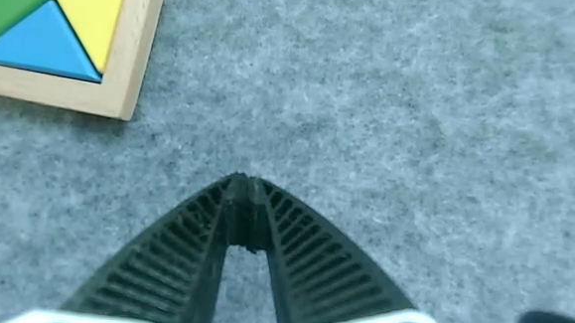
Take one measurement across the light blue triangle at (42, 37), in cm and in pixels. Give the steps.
Actual size ≈ 2.4 cm
Opposite edges: (37, 70), (49, 1)
Size in pixels = √((49 - 37)² + (70 - 1)²) = 70 px
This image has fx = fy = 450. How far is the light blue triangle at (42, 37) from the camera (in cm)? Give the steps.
Distance = focal length · actual size / size in pixels = 450 · 2.4 / 70 = 15.4 cm
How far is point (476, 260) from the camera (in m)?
0.129
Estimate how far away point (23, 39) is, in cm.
14.9
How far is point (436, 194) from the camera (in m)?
0.133
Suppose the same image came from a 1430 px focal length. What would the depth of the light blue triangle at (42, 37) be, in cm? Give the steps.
Distance = focal length · actual size / size in pixels = 1430 · 2.4 / 70 = 49.0 cm
